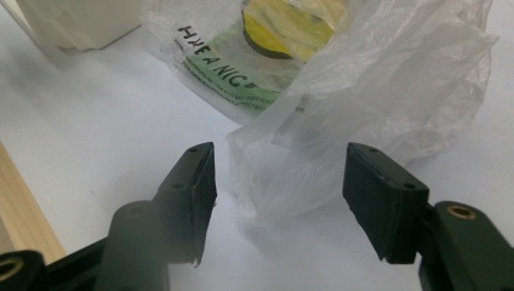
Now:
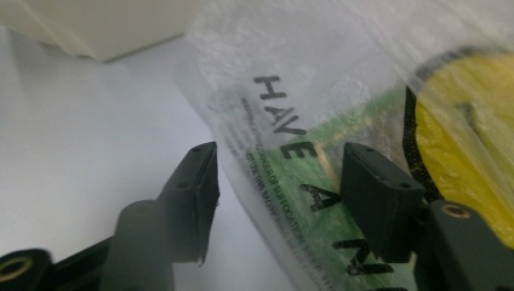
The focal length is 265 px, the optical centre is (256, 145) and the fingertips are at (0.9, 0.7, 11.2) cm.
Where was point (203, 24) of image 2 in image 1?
[146, 9]
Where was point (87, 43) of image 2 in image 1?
[90, 37]
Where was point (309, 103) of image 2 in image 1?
[205, 32]
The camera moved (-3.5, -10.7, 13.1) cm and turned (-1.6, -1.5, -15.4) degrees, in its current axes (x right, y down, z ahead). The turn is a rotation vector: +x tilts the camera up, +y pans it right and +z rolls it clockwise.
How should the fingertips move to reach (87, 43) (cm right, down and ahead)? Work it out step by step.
In image 1: (90, 37)
Lens distortion: small
Corrected for the turn = (90, 37) rotated by (1.6, 1.5, 15.4) degrees = (133, -10)
Parallax in y = -10 − 43 = -53 px
Pixels from centre = -10 − 145 = -155 px
Depth = (focal length × move down − pixels from centre × move ahead) / parallax = (265 × (-10.7) − (-155) × 13.1) / (-53) = (-2835.5 − (-2030.5)) / (-53) = -805 / (-53) = 15.2 cm
Right of the camera ≈ -9.8 cm
Down from the camera ≈ -6.0 cm
Offset = (right, down, depth) − fingertips = (-9.8, -6.0, 15.2) − (0.9, 0.7, 11.2) = (-10.7, -6.7, 4.0) cm
Is that point where the fingertips would close? no
